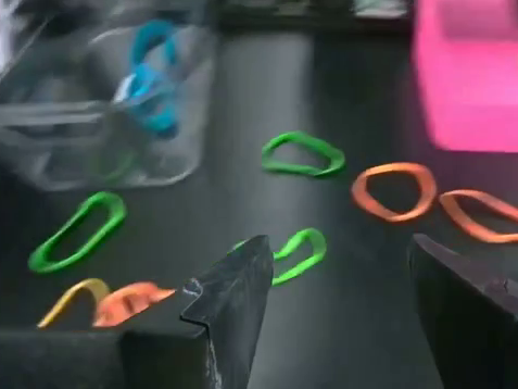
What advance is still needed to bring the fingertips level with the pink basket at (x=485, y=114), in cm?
19.2 cm
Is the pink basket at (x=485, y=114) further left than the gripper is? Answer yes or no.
No
